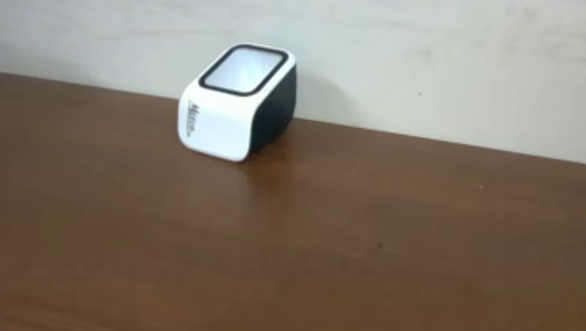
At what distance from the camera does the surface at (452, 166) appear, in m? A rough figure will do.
Around 0.56 m.
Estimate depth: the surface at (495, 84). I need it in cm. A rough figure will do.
I'd estimate 57 cm.
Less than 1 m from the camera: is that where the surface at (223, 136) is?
Yes
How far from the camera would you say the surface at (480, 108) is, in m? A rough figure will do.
Somewhere near 0.59 m.
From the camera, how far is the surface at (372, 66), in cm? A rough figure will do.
61 cm.
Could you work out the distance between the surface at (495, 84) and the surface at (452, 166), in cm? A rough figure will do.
Looks like 11 cm.
